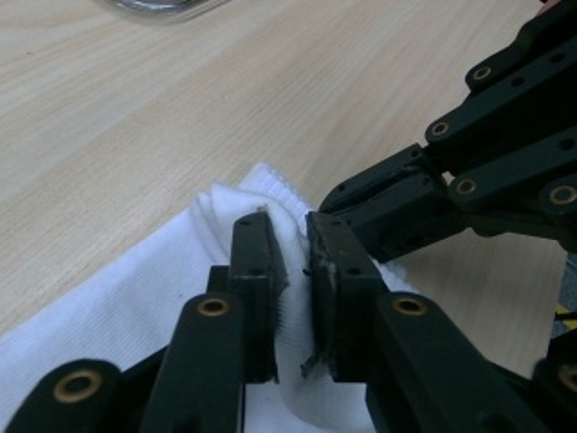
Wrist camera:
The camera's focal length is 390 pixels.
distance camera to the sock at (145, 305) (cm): 10.9
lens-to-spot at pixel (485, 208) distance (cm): 10.8
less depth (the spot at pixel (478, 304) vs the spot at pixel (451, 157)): spot at pixel (451, 157)
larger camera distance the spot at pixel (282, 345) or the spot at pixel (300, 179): spot at pixel (300, 179)
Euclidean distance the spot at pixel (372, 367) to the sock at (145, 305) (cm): 6.8
